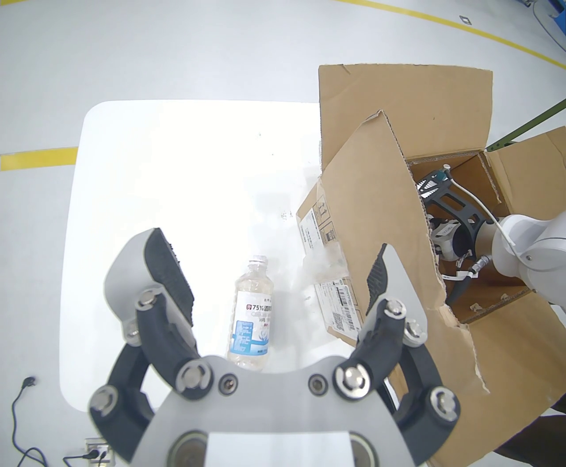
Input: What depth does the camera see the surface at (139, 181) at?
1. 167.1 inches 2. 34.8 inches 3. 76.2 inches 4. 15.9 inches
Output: 4.
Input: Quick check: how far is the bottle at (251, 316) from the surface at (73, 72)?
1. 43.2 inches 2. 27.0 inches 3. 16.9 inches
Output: 2.
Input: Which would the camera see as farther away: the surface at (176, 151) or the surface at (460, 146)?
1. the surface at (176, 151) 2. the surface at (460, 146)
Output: 1.
